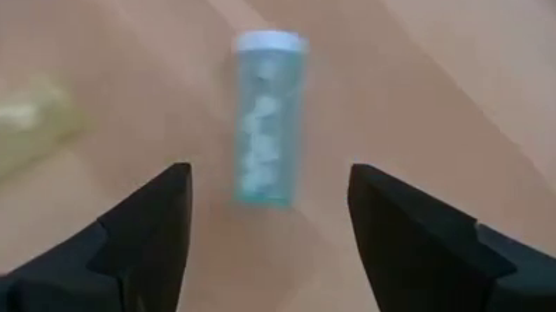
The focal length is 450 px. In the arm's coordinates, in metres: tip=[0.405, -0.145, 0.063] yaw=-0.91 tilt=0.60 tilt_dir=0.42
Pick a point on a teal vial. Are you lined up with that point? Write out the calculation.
Teal vial: pixel (266, 116)
Going straight down, the gripper lands at: (228, 200)
Error right in the picture: about 0.011 m
Error up in the picture: about 0.030 m
Picture right, in the arm's axes = (cos(yaw), sin(yaw)) = (cos(-0.91), sin(-0.91)) = (0.614, -0.790)
Picture up, in the arm's axes = (-sin(yaw), cos(yaw)) = (0.790, 0.614)
Move = error right * picture right + error up * picture up = 0.011 * (0.614, -0.790) + 0.030 * (0.790, 0.614) = (0.030, 0.010) m
New position = tip + move = (0.405, -0.145) + (0.030, 0.010) = (0.435, -0.135) m
Distance to move = sqrt(0.030^2 + 0.010^2) = 0.032 m
Lined up (within 0.02 m)? 0.032 >= 0.02, so no
